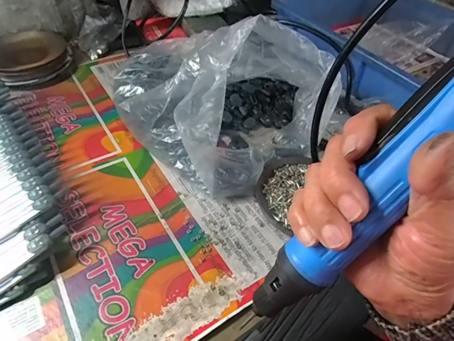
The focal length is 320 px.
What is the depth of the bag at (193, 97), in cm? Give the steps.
Opposite edges: (112, 83), (322, 82)
Real size ≈ 26.0 cm
Size in pixels = √((322 - 112)² + (83 - 82)²) = 210 px
Depth = focal length × real size / size in pixels = 320 × 26.0 / 210 = 39.6 cm
